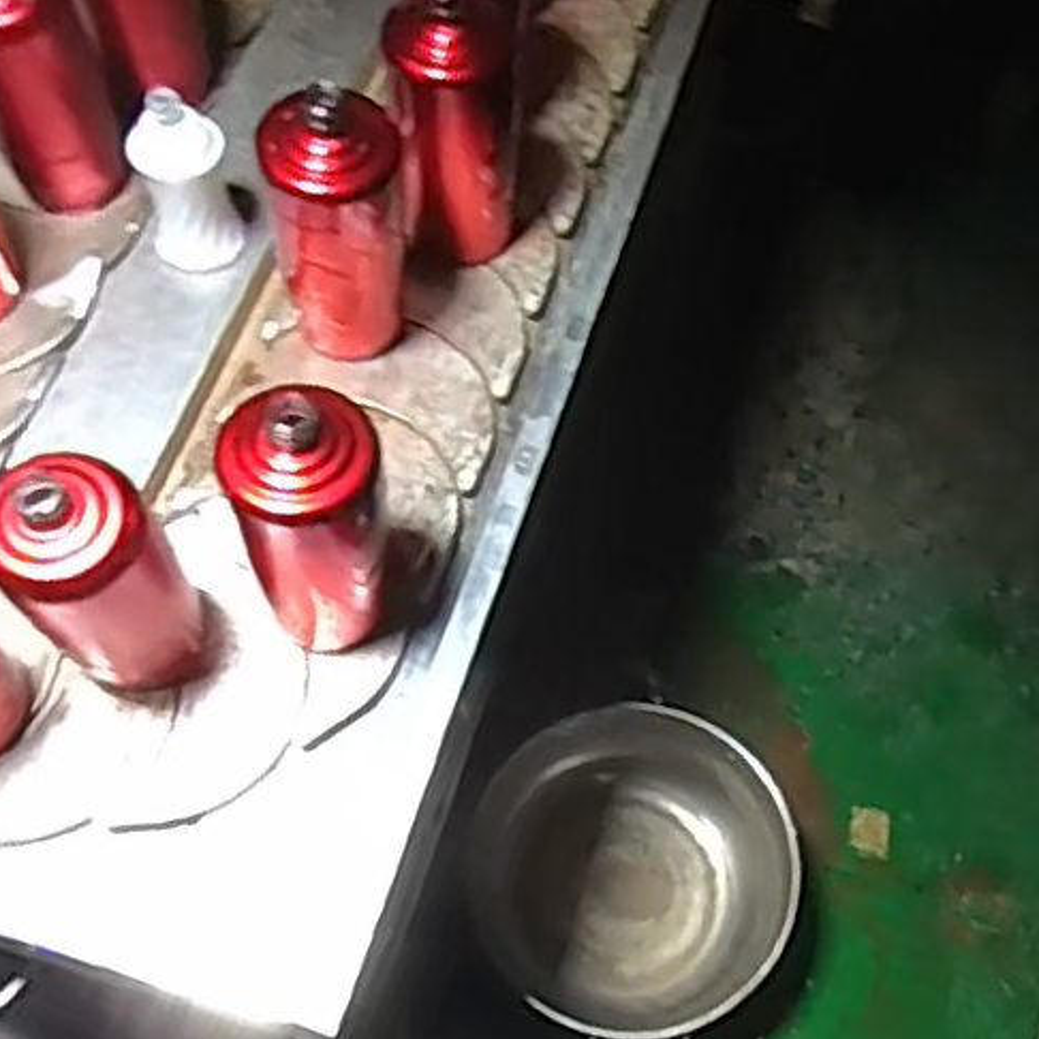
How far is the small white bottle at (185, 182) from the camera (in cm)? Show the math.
Endpoints: (157, 88), (213, 272)
True size ≈ 12.6 cm
Size in pixels = √((213 − 157)² + (272 − 88)²) = 192 px
Focal length ≈ 1260 px
Distance = focal length × true size / size in pixels = 1260 × 12.6 / 192 = 82.7 cm
